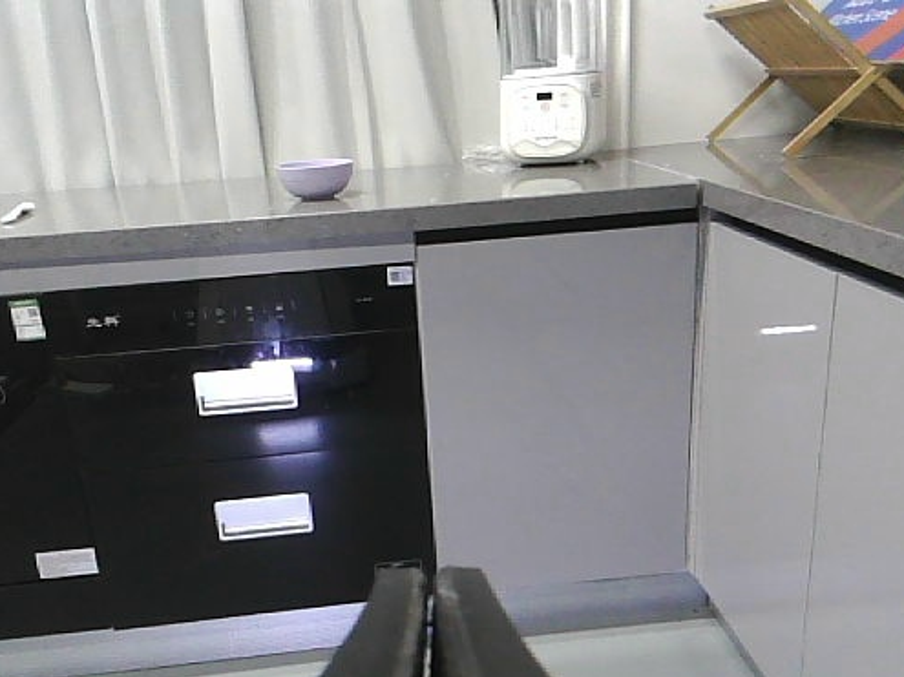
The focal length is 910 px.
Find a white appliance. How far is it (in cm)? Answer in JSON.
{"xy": [552, 37], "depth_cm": 176.2}
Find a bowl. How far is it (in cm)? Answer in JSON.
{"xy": [316, 177], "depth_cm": 150.1}
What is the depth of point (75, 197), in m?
1.780
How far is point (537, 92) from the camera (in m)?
1.722
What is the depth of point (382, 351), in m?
1.504
